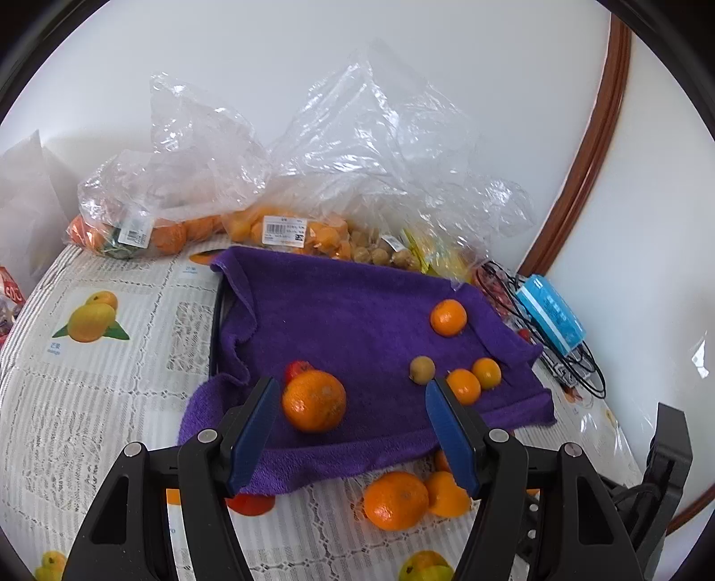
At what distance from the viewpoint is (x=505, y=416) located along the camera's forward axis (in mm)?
205

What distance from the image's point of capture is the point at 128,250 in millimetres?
212

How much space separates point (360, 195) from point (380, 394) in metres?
0.22

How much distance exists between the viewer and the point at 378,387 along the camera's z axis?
0.23 meters

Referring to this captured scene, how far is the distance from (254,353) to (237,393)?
0.145 feet

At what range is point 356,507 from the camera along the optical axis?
0.480 feet

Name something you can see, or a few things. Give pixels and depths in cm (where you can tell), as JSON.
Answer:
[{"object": "red fruit", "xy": [298, 369]}, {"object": "dark tray", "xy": [218, 313], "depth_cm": 19.4}, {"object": "big mandarin", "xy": [314, 400], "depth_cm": 15.7}]

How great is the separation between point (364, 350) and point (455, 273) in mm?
167

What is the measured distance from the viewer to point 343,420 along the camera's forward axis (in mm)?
192

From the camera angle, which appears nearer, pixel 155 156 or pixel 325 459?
pixel 325 459

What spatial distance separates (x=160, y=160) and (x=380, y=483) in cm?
30.6

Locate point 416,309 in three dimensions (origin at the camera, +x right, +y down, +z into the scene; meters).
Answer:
(0.080, 0.000, 0.339)

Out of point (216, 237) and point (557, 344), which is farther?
point (557, 344)

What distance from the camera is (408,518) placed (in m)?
0.13

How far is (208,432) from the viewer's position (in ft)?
0.24

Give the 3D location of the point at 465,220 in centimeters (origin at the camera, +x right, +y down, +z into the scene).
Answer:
(12.4, -9.8, 27.1)

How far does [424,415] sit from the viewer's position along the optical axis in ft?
0.72

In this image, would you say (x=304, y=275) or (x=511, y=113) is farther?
(x=511, y=113)
